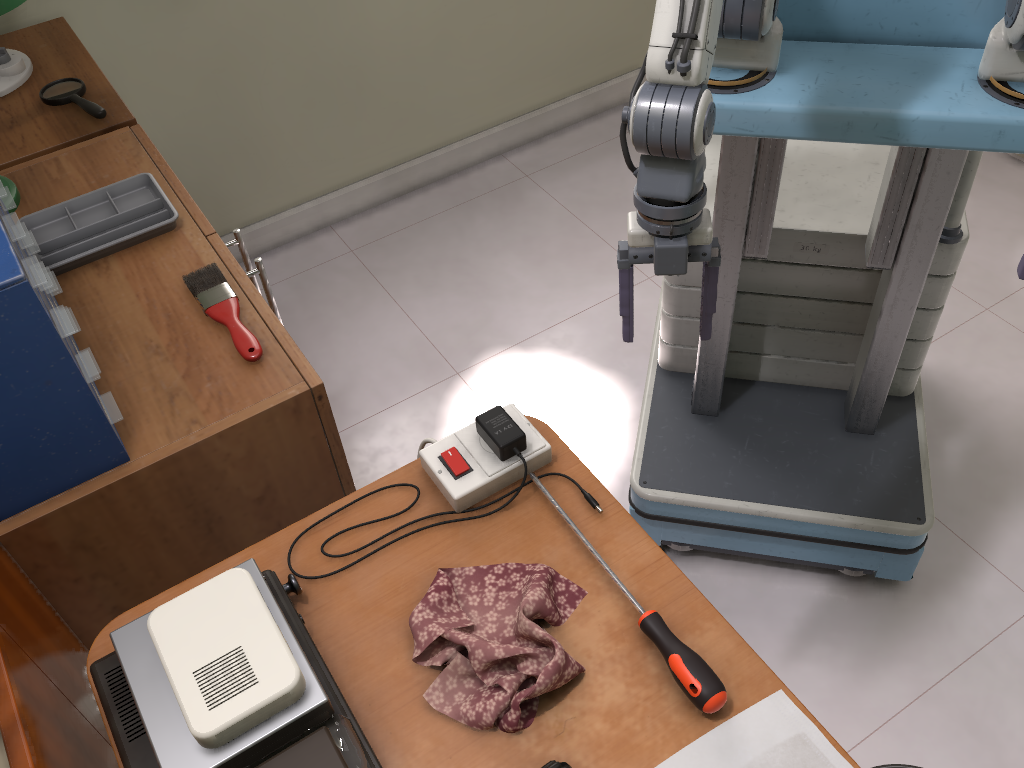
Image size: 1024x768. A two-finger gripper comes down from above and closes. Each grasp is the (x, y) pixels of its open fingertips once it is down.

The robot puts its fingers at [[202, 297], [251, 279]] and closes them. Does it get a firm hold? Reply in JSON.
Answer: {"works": false, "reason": "finger_hits_object"}

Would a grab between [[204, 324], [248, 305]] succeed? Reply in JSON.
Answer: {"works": true}

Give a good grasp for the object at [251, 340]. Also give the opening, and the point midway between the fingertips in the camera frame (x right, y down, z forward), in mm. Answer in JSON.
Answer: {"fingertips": [[203, 324], [249, 304]], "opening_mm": 69, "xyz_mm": [-403, -98, 1335]}

